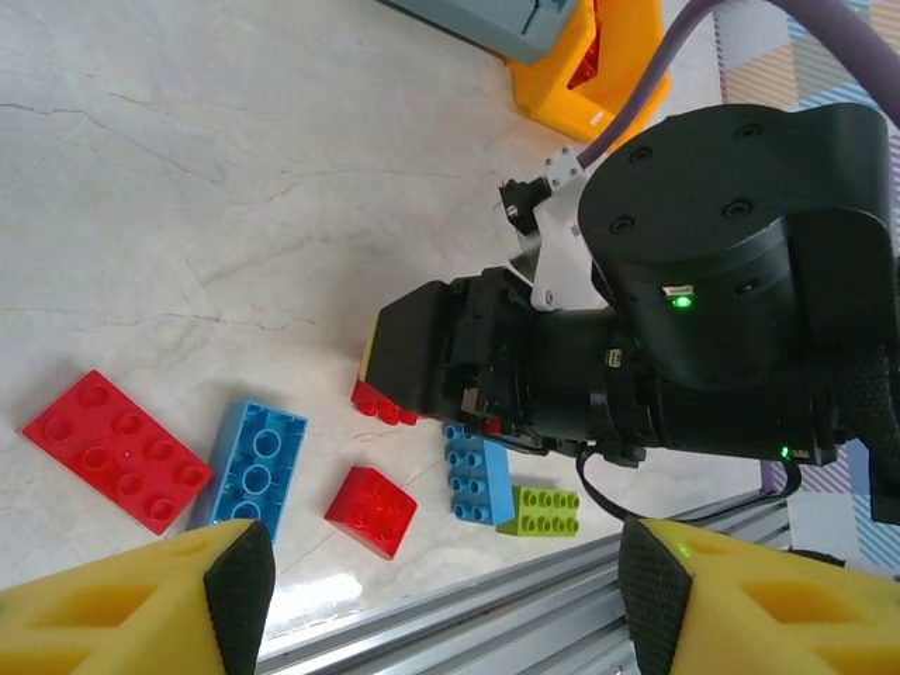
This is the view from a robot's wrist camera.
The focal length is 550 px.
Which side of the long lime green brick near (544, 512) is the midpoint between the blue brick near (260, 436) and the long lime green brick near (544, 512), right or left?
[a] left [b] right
a
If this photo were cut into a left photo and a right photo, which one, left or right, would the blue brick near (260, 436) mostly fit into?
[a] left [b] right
a
